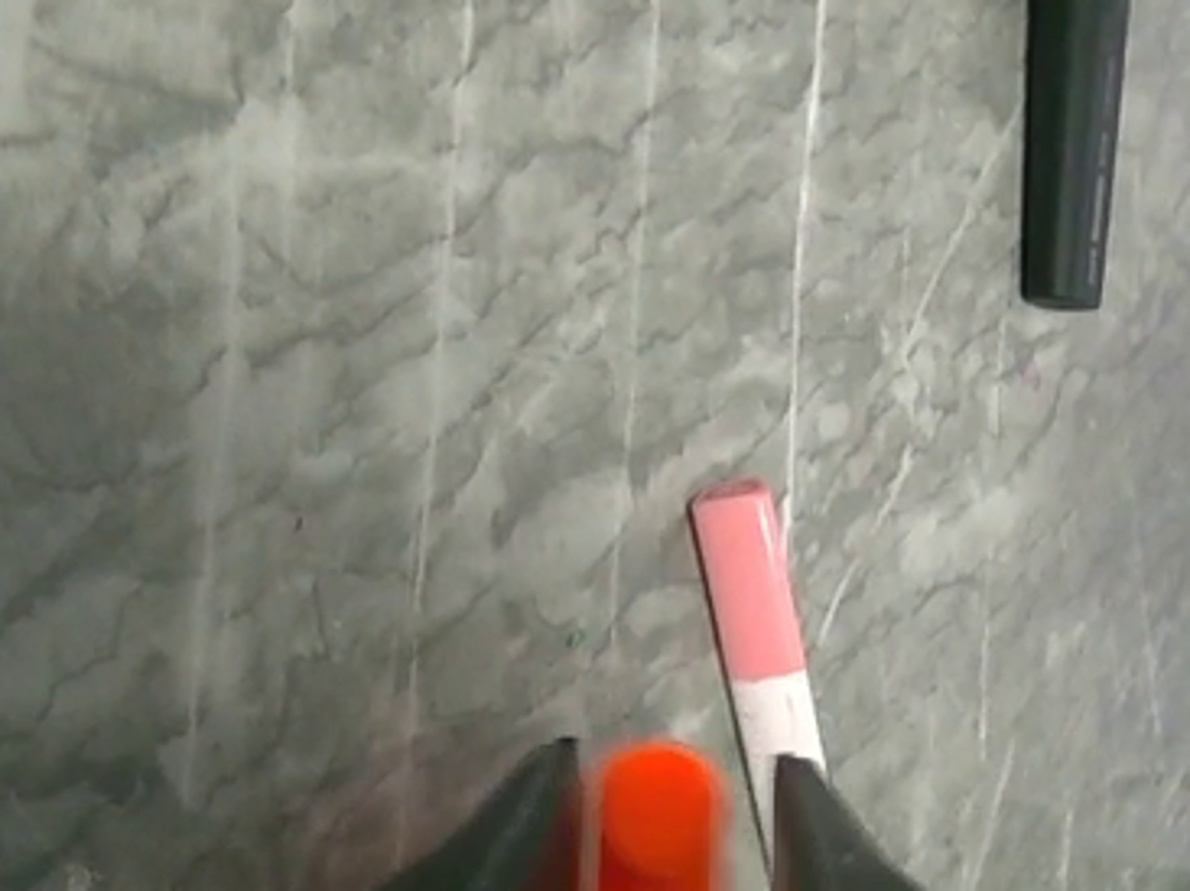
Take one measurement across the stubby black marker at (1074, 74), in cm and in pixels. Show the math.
Real size ≈ 2.1 cm
Endpoints: (1029, 73), (1123, 76)
Apparent size = √((1123 − 1029)² + (76 − 73)²) = 94 px
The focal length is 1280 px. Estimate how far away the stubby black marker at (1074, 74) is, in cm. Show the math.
Distance = focal length × real size / apparent size = 1280 × 2.1 / 94 = 28.6 cm
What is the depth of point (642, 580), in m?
0.19
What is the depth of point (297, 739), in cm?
14.8
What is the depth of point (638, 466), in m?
0.19
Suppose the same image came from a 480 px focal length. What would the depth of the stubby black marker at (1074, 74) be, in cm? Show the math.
Distance = focal length × real size / apparent size = 480 × 2.1 / 94 = 10.7 cm
